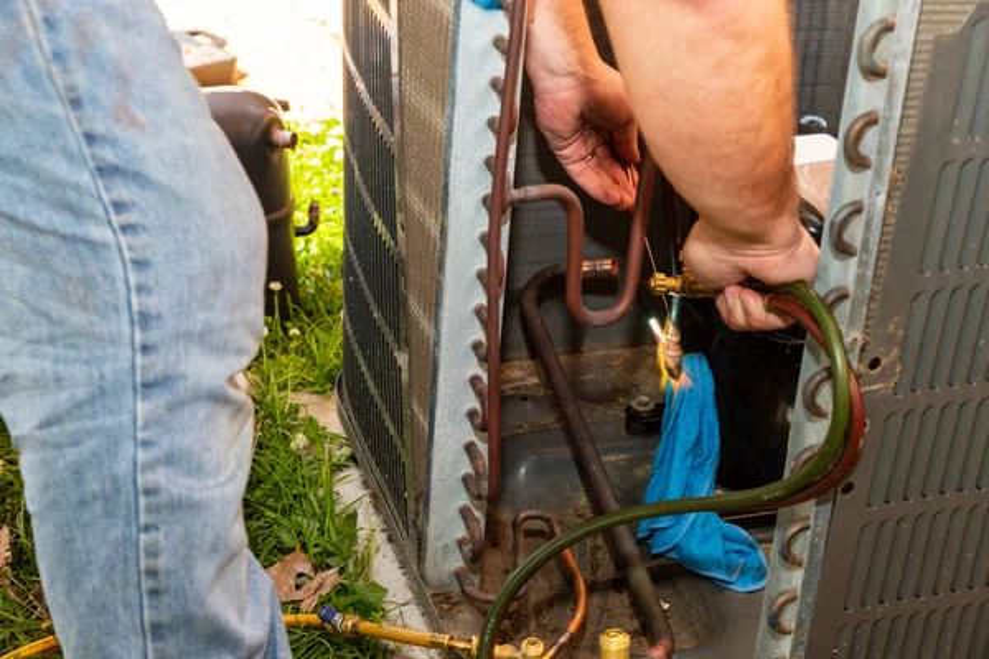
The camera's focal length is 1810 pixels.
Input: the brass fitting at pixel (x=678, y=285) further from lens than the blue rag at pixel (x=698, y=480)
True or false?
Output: false
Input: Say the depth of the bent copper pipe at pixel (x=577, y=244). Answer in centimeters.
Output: 198
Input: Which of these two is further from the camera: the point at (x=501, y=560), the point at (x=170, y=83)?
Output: point at (x=501, y=560)
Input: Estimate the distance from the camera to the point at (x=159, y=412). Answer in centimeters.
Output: 152
